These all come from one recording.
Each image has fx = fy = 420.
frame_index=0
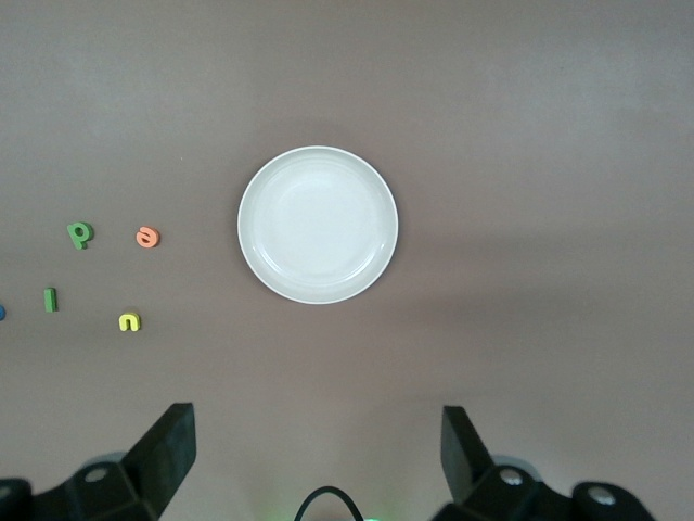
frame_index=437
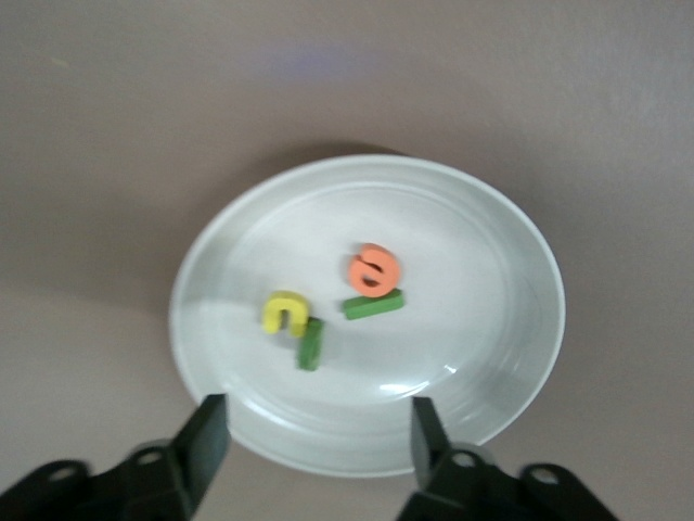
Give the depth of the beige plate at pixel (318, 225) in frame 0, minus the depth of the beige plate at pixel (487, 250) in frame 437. 330 millimetres.
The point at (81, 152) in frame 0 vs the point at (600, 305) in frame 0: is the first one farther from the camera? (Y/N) N.
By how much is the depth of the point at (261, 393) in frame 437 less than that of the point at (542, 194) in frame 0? 302 millimetres.
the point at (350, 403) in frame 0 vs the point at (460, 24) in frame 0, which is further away The point at (350, 403) in frame 0.
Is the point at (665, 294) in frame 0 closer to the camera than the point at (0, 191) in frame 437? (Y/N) N.
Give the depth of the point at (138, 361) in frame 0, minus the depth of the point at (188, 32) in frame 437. 404 millimetres.
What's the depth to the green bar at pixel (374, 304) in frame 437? 223 millimetres.
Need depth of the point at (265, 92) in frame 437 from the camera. 185 millimetres.
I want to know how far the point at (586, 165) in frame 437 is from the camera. 202 millimetres.
